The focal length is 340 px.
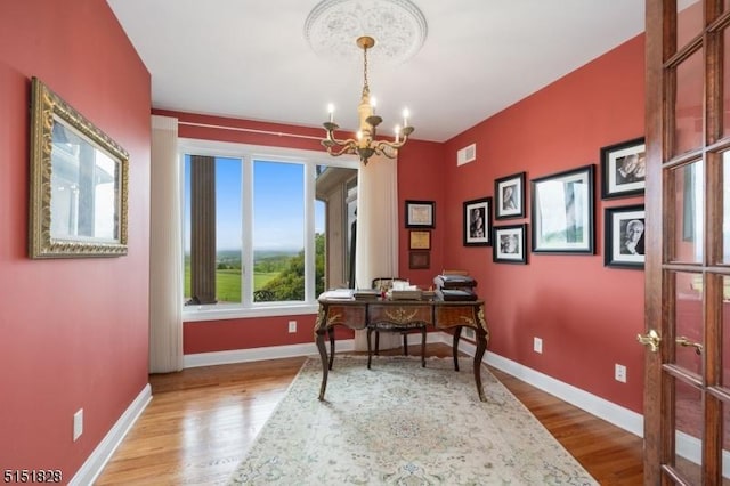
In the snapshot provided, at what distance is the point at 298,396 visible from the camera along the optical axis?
8.87 ft

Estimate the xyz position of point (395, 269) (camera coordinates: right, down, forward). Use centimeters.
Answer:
(37, 33, 411)

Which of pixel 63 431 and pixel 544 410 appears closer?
pixel 63 431

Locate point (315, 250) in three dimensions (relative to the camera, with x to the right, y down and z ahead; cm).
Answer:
(-59, 9, 404)

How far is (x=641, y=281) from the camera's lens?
2166 millimetres

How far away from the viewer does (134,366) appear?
2402mm

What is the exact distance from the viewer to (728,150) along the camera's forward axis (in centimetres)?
87

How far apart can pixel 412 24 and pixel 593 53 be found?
140cm

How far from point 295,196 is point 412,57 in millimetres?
2108

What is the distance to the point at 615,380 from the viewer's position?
2314mm

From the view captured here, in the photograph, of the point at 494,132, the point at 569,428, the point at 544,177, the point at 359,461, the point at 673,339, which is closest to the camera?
the point at 673,339

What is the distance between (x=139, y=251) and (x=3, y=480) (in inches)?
63.4

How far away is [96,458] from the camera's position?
1.80 m

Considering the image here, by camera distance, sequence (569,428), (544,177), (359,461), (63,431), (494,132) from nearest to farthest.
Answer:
(63,431)
(359,461)
(569,428)
(544,177)
(494,132)

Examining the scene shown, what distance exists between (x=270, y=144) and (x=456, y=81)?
6.82 feet

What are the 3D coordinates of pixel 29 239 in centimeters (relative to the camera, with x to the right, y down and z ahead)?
(-129, -2, 130)

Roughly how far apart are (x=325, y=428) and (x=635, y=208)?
8.18 ft

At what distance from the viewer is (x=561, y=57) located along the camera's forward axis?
249 centimetres

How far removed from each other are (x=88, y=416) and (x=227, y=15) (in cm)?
238

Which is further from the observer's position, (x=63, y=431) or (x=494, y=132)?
(x=494, y=132)

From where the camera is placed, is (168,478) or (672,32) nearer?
(672,32)

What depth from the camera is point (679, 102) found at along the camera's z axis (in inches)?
41.9

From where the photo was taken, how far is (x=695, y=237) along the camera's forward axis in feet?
3.30
